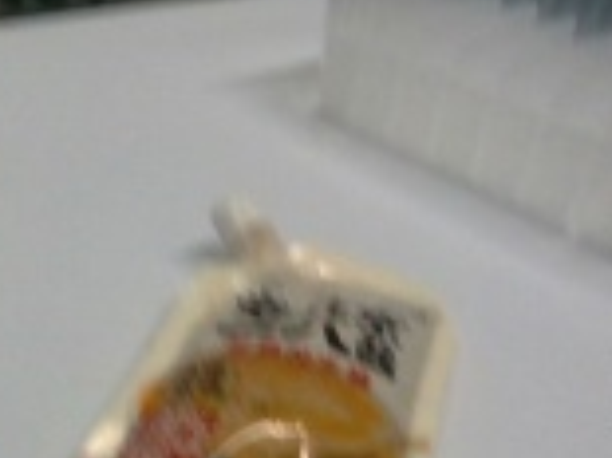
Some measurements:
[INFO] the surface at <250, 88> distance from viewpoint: 51.4 cm
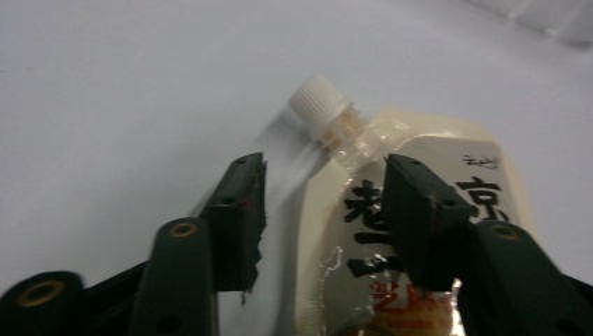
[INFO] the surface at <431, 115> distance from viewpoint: 13.4 cm
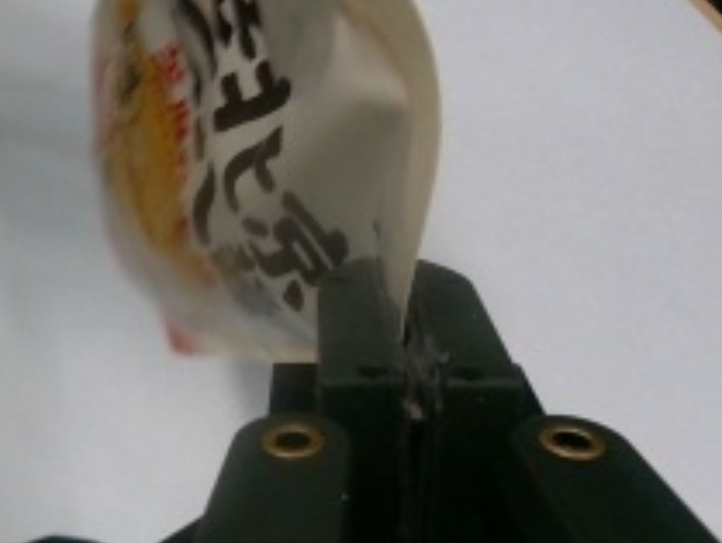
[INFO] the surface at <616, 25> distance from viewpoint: 53.7 cm
